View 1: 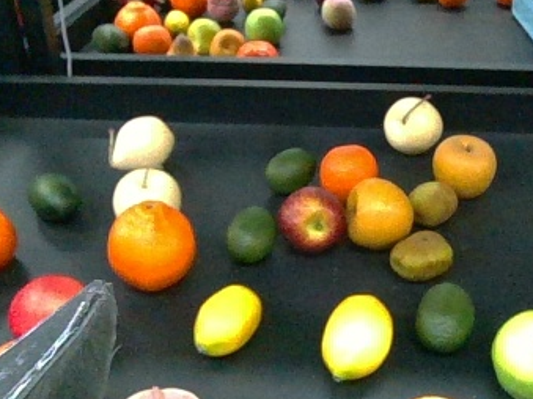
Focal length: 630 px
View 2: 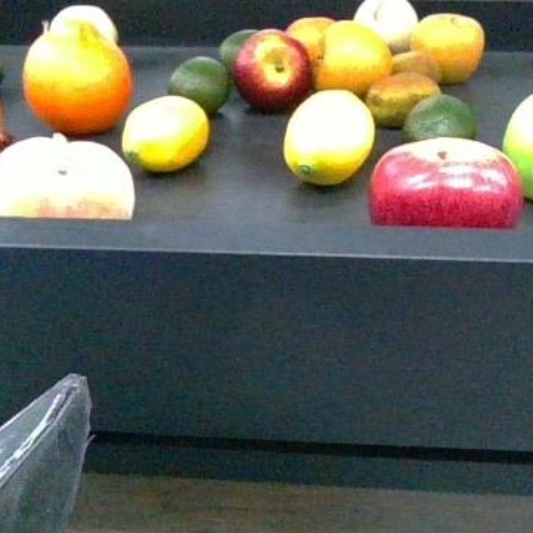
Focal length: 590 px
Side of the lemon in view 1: right.
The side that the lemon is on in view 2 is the left.
